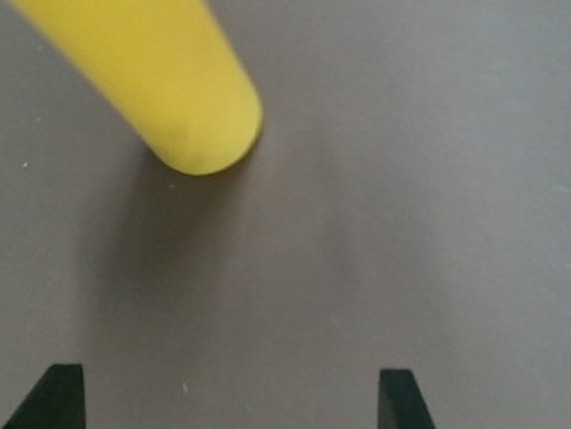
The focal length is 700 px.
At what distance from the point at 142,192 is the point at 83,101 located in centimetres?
5.7

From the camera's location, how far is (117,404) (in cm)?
25.1

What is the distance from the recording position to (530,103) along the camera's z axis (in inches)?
9.97

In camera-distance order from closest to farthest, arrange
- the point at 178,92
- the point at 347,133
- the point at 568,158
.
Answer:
the point at 178,92, the point at 568,158, the point at 347,133

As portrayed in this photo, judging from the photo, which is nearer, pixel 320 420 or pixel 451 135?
pixel 320 420

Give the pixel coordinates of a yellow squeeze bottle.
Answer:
(106, 17)

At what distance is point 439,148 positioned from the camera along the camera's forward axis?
0.256 meters

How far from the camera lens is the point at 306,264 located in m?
0.252

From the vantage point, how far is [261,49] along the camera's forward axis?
0.289 meters

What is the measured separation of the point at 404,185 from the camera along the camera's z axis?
25.4cm

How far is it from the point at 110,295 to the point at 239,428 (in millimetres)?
71

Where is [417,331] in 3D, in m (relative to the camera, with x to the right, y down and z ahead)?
(0.044, 0.038, 0.236)

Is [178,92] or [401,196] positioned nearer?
[178,92]

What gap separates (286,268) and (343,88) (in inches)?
2.97

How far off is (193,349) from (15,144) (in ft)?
0.415

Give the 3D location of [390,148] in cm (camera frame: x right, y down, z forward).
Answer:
(3.9, -2.5, 26.0)

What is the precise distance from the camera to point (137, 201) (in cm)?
27.7

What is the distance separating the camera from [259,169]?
26.9cm
